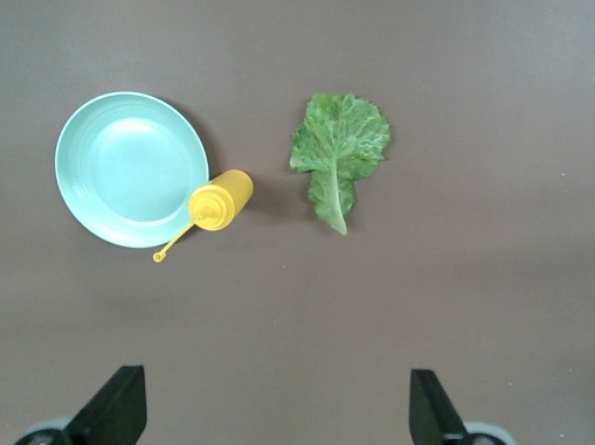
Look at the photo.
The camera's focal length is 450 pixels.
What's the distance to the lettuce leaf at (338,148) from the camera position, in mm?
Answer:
~558 mm
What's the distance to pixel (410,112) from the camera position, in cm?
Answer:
~56.0 cm
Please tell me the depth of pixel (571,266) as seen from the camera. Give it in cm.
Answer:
~59.2 cm
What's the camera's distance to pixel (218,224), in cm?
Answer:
~45.7 cm
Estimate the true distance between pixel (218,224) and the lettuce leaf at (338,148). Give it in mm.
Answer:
~189 mm
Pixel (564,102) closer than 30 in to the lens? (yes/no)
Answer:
yes
